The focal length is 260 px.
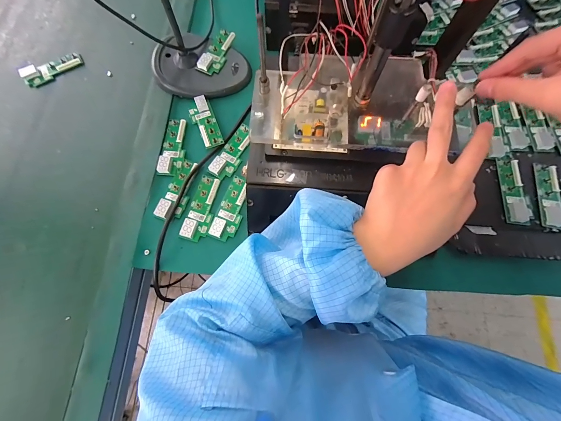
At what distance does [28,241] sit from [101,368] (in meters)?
0.21

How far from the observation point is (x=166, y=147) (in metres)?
0.41

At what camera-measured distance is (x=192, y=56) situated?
1.469 ft

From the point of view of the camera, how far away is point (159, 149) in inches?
16.38

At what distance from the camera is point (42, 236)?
1.222 feet

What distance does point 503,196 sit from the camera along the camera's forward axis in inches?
14.66

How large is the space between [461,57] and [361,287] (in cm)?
47.9

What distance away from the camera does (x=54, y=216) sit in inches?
15.27

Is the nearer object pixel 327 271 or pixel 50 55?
pixel 327 271

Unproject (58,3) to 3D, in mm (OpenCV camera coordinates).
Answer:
(-446, -417, 525)

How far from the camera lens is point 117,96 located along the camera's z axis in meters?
0.45

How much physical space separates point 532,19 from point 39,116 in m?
0.90

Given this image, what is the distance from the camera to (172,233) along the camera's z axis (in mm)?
375

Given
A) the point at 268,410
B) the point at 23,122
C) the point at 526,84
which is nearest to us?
the point at 268,410

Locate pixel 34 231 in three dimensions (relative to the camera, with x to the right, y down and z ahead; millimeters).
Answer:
(-354, 30, 375)

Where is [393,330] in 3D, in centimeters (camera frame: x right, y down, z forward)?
(21.7, 22.9, 50.0)

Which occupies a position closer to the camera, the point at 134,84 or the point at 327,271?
the point at 327,271

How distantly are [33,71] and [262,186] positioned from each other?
0.49 metres

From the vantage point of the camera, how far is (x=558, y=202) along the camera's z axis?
1.197 feet

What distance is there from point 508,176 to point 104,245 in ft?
1.94

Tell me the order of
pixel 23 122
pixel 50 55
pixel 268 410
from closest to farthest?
1. pixel 268 410
2. pixel 23 122
3. pixel 50 55

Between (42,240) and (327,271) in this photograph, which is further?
(42,240)

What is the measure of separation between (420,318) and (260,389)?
436mm
